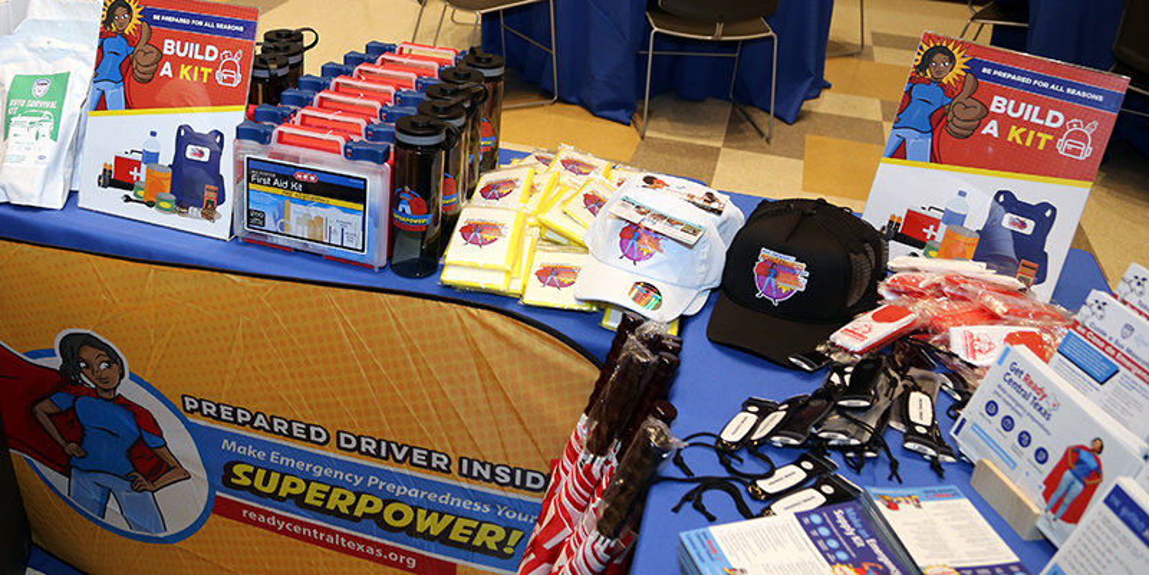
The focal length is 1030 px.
The red packet located at (875, 329) closer than 0.7 m to the lens?
a. No
b. Yes
a
Where along the depth axis is the cap brim located at (764, 332), counting from the camera?
a. 1.3 m
b. 2.2 m
a
How far is the white baseball cap located at (655, 253) from the black baseball cap located at (796, 278)?
a. 0.1 m
b. 0.2 m
b
quick q: pixel (266, 341) under 2.7 m from the cam?
a. Yes
b. No
a
What's the depth of the white baseball cap located at (655, 253) in this frame?
a. 2.9 m
b. 0.6 m
c. 1.3 m
c
I'd like the distance from the camera to the black water bottle located at (418, 194).
a. 4.2 m
b. 2.3 m
c. 7.4 m
d. 1.3 m
d
If I drew a straight line from the black water bottle located at (418, 194) to the red packet located at (875, 329), how long would it be?
a. 0.6 m
b. 1.2 m
c. 0.3 m
d. 0.1 m
a
